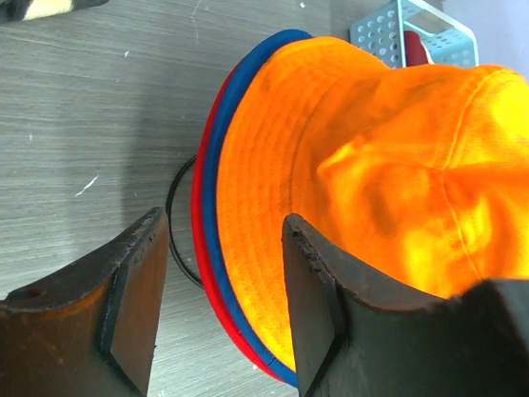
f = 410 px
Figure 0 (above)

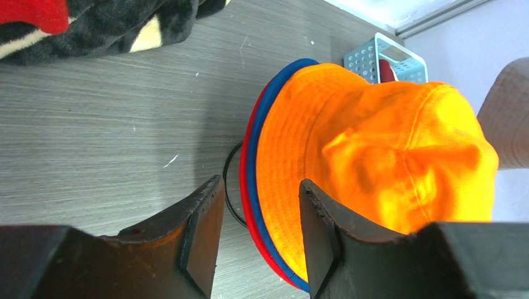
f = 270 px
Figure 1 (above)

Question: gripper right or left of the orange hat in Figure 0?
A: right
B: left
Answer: B

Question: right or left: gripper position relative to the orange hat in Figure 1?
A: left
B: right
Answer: A

